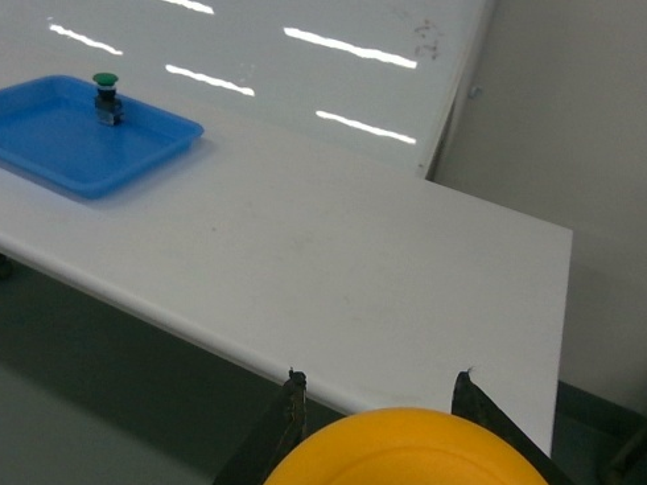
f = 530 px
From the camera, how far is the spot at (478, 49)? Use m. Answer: It's 0.835m away.
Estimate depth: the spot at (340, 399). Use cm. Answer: I'd say 50.7cm.
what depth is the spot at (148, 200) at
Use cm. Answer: I'd say 71.9cm.
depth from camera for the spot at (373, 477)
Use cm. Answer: 6.5cm.
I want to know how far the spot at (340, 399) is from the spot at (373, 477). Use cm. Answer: approx 45.9cm
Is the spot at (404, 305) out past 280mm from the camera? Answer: yes
